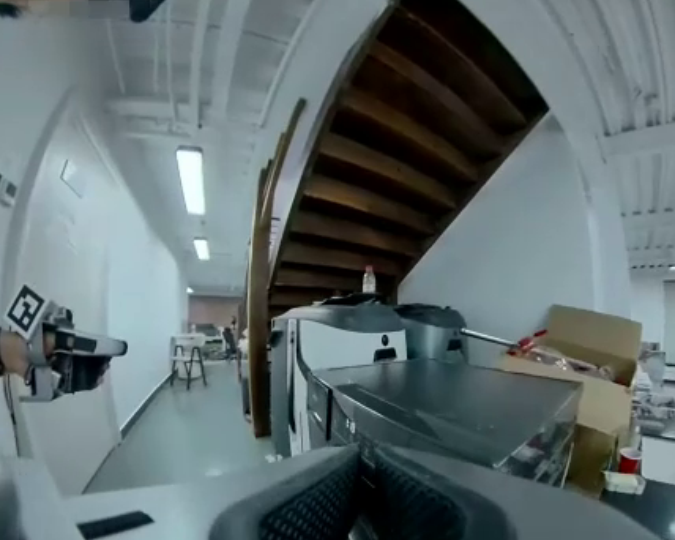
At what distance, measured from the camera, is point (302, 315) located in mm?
1056

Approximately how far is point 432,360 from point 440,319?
58.4cm

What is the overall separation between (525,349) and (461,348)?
62.5 cm

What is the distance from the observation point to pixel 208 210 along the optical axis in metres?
3.036

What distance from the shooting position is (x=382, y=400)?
39.6 centimetres

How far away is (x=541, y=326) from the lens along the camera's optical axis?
45.40 inches

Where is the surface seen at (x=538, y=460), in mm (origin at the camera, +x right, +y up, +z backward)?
(297, -270, -204)

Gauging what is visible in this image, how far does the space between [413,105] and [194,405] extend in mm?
3376

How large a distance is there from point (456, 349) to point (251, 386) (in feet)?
5.155

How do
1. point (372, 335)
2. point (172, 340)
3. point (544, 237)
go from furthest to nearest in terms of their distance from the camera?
point (172, 340) > point (544, 237) > point (372, 335)

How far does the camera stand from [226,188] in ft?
8.598

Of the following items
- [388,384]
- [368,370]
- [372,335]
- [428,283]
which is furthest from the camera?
[428,283]

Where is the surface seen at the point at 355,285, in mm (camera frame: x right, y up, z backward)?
(163, -133, -2179)

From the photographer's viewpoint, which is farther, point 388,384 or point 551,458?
point 388,384

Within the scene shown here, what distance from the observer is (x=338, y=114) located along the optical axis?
47.62 inches

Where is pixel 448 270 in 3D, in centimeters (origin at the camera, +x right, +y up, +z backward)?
(89.9, 2.0, -183.0)

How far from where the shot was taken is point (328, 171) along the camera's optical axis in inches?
57.81

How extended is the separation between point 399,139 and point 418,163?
261mm

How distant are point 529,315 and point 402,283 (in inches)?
47.19

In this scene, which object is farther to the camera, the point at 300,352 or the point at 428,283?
the point at 428,283

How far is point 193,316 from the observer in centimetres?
423.7

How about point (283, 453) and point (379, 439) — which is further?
point (283, 453)

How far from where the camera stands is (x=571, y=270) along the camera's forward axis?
105.2 centimetres
